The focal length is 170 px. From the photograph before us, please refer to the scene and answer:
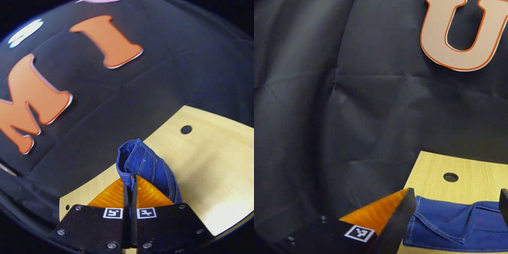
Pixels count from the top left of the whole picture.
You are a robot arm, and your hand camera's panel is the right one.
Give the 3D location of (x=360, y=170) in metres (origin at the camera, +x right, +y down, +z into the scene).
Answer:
(-0.109, 0.221, 0.772)

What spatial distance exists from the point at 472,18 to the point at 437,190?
2.145 feet

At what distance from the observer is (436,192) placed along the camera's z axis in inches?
19.67

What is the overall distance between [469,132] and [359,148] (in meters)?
0.471

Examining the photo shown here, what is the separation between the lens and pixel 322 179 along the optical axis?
700 millimetres

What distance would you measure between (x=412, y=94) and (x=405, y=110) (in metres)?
0.079

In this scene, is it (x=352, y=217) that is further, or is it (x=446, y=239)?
(x=446, y=239)

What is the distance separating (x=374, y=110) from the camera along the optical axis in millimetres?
686

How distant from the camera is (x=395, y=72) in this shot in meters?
0.601

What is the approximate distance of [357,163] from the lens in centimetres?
76.2

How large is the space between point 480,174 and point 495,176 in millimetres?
67

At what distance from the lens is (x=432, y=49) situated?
503mm

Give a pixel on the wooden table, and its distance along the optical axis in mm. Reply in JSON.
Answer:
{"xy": [500, 179], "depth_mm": 506}

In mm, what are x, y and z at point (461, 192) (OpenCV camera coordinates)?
(246, 258, 485)

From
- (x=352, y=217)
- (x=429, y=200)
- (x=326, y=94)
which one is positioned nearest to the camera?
(x=352, y=217)

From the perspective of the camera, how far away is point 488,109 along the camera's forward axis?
49.8cm

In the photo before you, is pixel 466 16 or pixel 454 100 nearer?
pixel 466 16

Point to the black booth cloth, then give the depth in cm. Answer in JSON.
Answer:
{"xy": [331, 85], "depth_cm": 63.7}

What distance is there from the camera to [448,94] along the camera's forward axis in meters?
0.556
